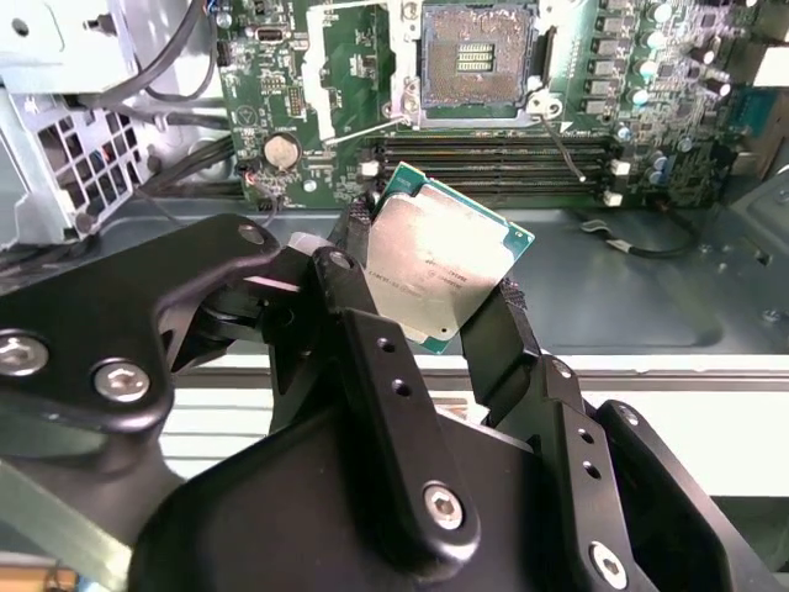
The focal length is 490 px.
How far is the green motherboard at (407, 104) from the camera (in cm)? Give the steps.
Physical size: about 29.3 cm
Endpoints: (227, 104), (740, 104)
Size in pixels = 740 - 227 = 513 px
Depth = focal length * physical size / size in pixels = 490 * 29.3 / 513 = 28.0 cm
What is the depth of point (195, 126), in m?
0.308
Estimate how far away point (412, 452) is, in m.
0.068
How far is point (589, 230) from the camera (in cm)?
29.7
